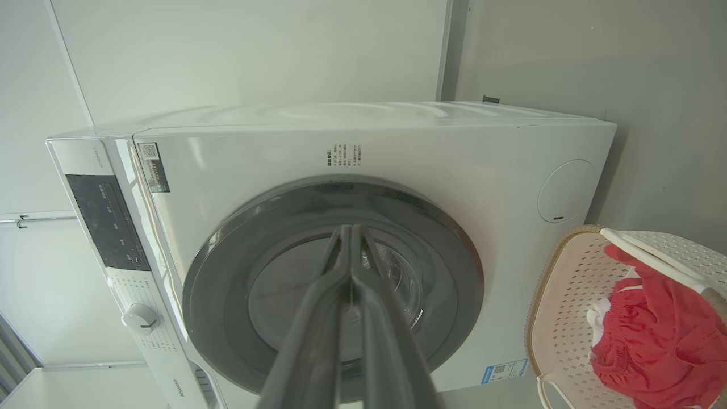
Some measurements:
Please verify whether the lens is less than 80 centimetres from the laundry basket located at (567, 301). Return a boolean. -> True
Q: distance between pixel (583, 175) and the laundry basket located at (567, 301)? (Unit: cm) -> Around 20.2 centimetres.
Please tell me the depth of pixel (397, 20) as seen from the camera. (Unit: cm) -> Somewhere near 85.6 centimetres.
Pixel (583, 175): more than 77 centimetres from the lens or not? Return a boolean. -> False
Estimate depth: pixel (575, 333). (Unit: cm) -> Depth: 46.1 centimetres.
